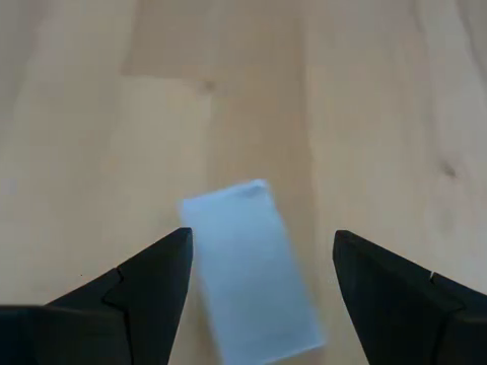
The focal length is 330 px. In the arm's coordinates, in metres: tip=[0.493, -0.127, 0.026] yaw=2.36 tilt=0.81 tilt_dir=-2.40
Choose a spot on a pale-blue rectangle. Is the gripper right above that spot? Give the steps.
Pale-blue rectangle: pixel (253, 274)
Spot straight below the gripper: (258, 250)
Offset right in the image ≈ -0.003 m
Offset up in the image ≈ -0.008 m
Image right, in the arm's axes = (cos(yaw), sin(yaw)) = (cos(2.36), sin(2.36)) = (-0.710, 0.704)
Image up, in the arm's axes = (-sin(yaw), cos(yaw)) = (-0.704, -0.710)
Move = offset right × image right + offset up × image up = -0.003 × (-0.710, 0.704) + (-0.008) × (-0.704, -0.710) = (0.008, 0.004) m
Goal = tip + move = (0.493, -0.127) + (0.008, 0.004) = (0.501, -0.123) m
Distance to move = √(0.008² + 0.004²) = 0.009 m
Lined up (within 0.02 m)? 0.009 < 0.02, so yes
